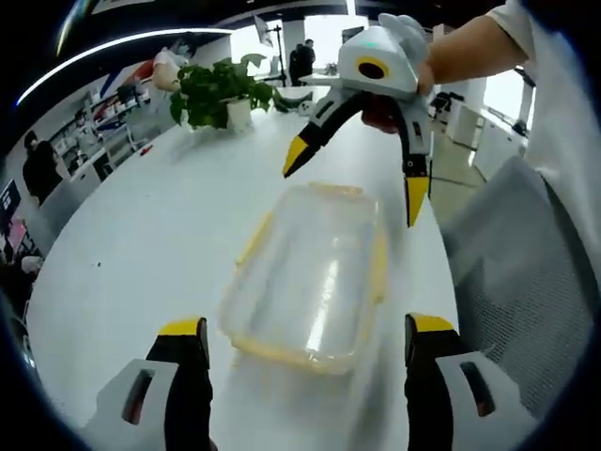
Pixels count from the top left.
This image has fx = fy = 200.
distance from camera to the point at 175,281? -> 21.9 cm
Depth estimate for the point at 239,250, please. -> 25.4 cm
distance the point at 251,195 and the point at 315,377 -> 29.0 cm
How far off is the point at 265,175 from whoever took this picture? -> 38.0 cm
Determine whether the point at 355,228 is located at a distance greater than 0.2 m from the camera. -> yes
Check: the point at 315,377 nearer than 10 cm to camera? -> no
